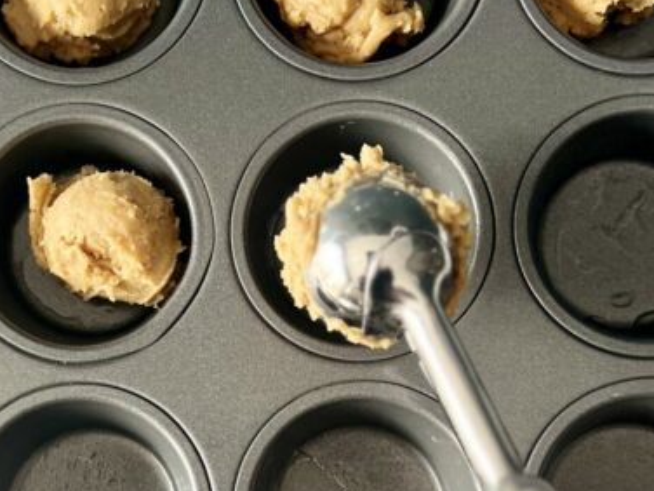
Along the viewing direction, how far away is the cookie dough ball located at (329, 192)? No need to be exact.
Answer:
It's 0.33 metres away.
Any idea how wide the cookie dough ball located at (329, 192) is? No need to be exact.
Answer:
I'd estimate 0.04 metres.
